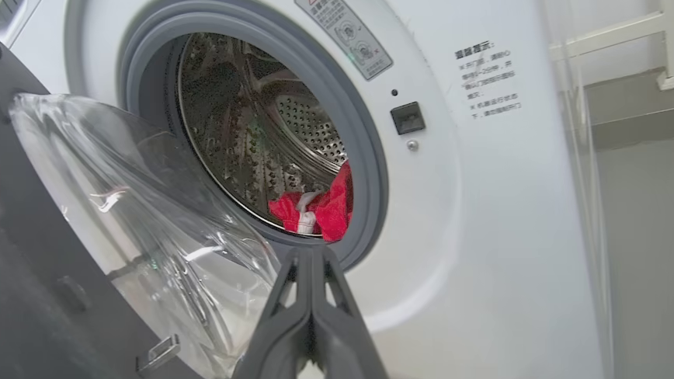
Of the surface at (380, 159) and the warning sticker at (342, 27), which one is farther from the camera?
The surface at (380, 159)
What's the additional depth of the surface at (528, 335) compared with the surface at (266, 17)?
5.5 cm
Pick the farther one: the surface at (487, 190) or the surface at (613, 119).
The surface at (613, 119)
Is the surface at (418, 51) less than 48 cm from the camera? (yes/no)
Yes
